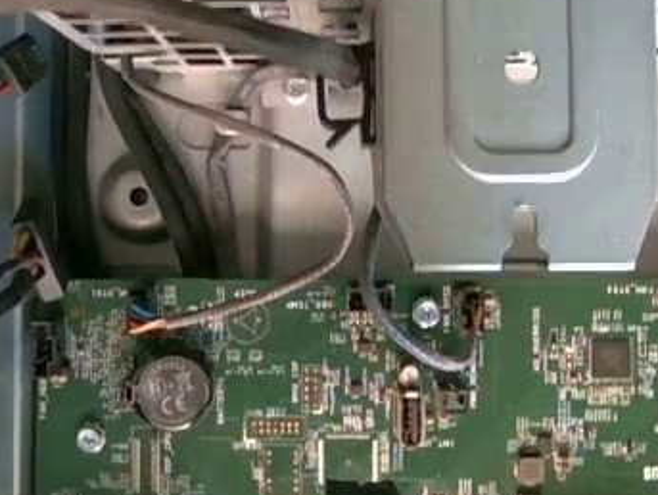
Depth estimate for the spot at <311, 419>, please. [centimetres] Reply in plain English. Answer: Roughly 21.7cm from the viewpoint.
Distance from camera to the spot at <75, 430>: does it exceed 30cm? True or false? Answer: false
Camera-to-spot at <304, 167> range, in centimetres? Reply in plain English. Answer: 23.0cm from the camera.
